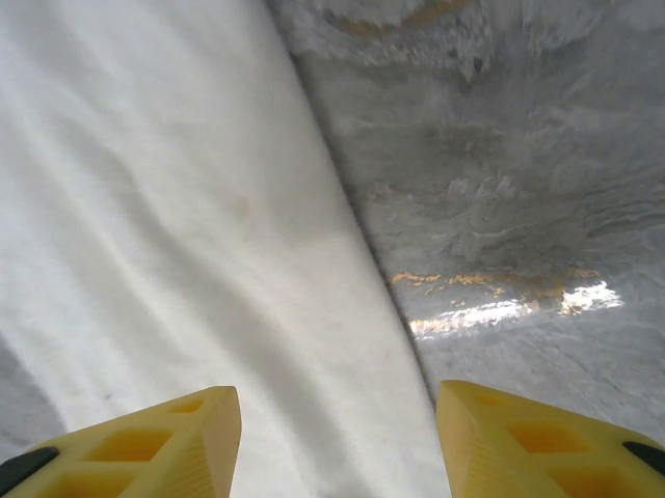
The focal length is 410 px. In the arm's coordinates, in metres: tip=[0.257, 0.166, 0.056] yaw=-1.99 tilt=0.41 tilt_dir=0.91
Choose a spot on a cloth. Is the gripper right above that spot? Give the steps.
Cloth: pixel (155, 228)
Spot straight below the gripper: (390, 313)
Offset right in the picture ≈ -0.093 m
Offset up in the picture ≈ 0.021 m
Picture right, in the arm's axes = (cos(yaw), sin(yaw)) = (cos(-1.99), sin(-1.99)) = (-0.407, -0.913)
Picture up, in the arm's axes = (-sin(yaw), cos(yaw)) = (0.913, -0.407)
Move = offset right × picture right + offset up × picture up = -0.093 × (-0.407, -0.913) + 0.021 × (0.913, -0.407) = (0.057, 0.076) m
Goal = tip + move = (0.257, 0.166) + (0.057, 0.076) = (0.314, 0.242) m
Length of the move = √(0.057² + 0.076²) = 0.095 m
Lined up (within 0.02 m)? 0.095 ≥ 0.02, so no
